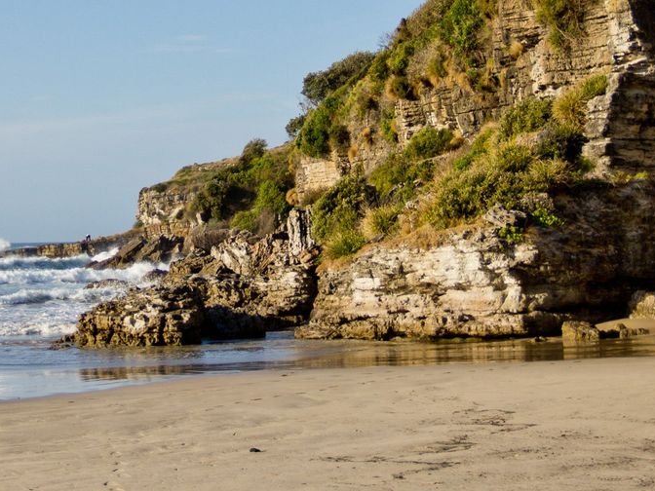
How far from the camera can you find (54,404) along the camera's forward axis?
407 inches

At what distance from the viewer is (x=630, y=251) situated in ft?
55.6

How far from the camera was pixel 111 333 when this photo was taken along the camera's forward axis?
17.6 metres

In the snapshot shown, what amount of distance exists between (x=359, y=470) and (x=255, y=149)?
53355mm

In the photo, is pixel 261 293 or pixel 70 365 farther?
pixel 261 293

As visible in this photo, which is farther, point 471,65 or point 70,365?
point 471,65

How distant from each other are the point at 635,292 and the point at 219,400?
27.8 feet

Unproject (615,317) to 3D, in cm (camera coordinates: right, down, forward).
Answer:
(386, 97, 1659)

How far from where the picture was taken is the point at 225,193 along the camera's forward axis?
54.7 m

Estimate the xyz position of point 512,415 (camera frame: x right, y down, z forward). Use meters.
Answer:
(1.28, 1.19, 8.50)

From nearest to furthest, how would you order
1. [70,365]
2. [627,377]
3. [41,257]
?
[627,377]
[70,365]
[41,257]

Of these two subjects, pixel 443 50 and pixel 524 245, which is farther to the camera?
pixel 443 50

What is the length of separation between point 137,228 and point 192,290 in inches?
1943

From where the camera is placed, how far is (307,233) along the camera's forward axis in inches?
921

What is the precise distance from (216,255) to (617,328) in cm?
1599

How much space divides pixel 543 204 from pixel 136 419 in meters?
8.91

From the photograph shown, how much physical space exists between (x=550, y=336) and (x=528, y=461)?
30.3 feet

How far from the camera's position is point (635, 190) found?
17.2 m

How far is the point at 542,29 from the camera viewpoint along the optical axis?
20.6m

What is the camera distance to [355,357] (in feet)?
48.1

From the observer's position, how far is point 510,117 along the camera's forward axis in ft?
67.4

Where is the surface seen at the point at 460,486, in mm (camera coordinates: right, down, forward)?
(668, 1226, 6139)

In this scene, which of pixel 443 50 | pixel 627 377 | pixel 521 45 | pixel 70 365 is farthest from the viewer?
pixel 443 50
